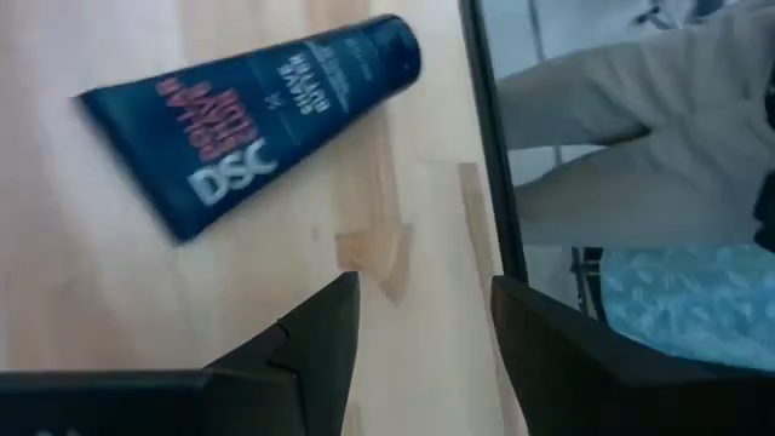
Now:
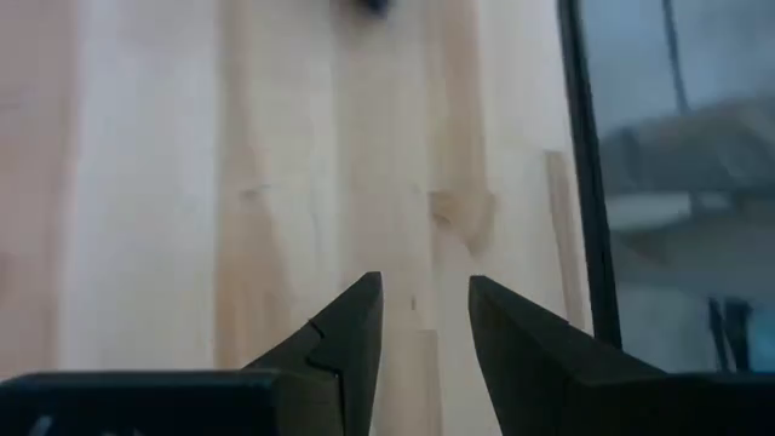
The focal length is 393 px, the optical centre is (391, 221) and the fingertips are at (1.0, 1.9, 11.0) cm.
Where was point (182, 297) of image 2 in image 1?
out of view
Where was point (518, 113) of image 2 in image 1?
[426, 122]
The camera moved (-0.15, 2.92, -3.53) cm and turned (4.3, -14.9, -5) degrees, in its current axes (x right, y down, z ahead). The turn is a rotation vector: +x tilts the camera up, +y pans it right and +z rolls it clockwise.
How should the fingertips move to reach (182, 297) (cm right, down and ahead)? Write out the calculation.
Same point in image 1: out of view, so can't triangulate
Estimated depth ≈ 13.4 cm
Right of the camera = (x - centre x) * depth / focal length = (182 - 391) * 13.4 / 393 = -7.1 cm
Down from the camera = (y - centre y) * depth / focal length = (297 - 221) * 13.4 / 393 = 2.6 cm
From the fingertips = (right, down, depth) - fingertips = (-7.1, 2.6, 13.4) - (1.0, 1.9, 11.0) = (-8.1, 0.7, 2.4) cm
Between the fingers? no
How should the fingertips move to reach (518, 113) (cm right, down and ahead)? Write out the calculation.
Same point in image 1: (426, 122)
Lens distortion: small
Without the rotation = (426, 122) rotated by (-4.3, 14.9, 5) degrees = (540, 156)
Parallax in y = 156 - 113 = 43 px
Pixels from centre = 156 - 221 = -65 px
Depth = (focal length * move down - pixels from centre * move ahead) / parallax = (393 * 2.92 - (-65) * (-3.53)) / 43 = (1147.56 - 229.45) / 43 = 918.11 / 43 = 21.4 cm
Right of the camera = (x - centre x) * depth / focal length = (518 - 391) * 21.4 / 393 = 6.9 cm
Down from the camera = (y - centre y) * depth / focal length = (113 - 221) * 21.4 / 393 = -5.9 cm
From the fingertips = (right, down, depth) - fingertips = (6.9, -5.9, 21.4) - (1.0, 1.9, 11.0) = (5.9, -7.8, 10.4) cm
Between the fingers? no
